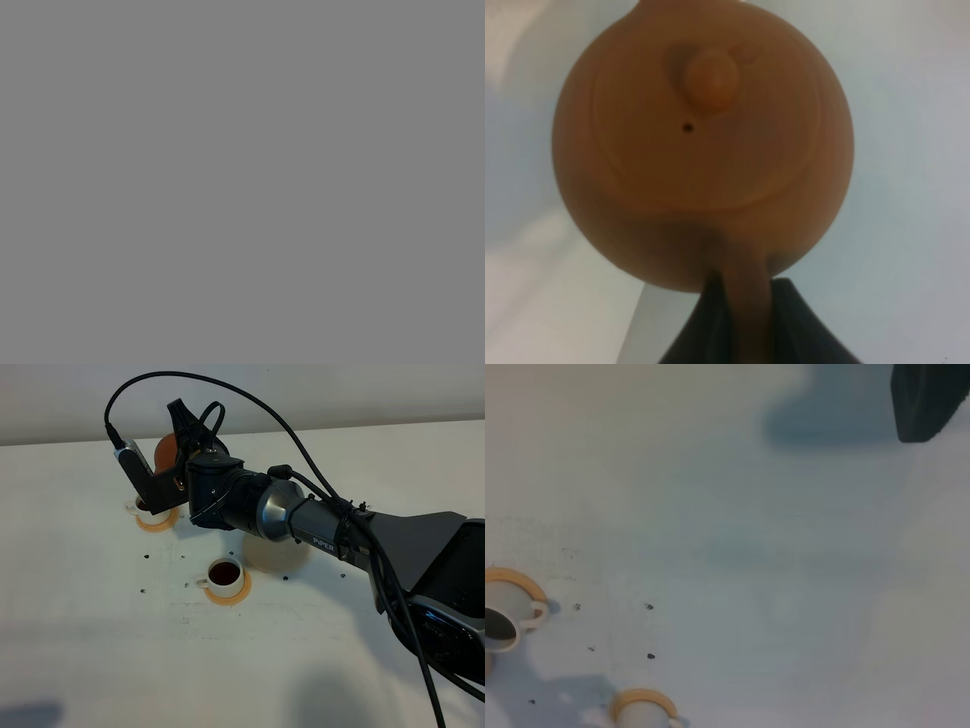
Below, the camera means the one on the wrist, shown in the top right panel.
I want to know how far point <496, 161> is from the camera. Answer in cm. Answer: Maybe 20.6 cm.
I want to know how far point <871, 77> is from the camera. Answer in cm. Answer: Maybe 34.6 cm.
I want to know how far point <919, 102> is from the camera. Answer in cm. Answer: Maybe 35.3 cm.
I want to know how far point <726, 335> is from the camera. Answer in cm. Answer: Maybe 9.5 cm.
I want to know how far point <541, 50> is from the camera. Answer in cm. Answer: Maybe 20.3 cm.
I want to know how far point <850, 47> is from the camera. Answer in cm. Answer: Maybe 34.1 cm.
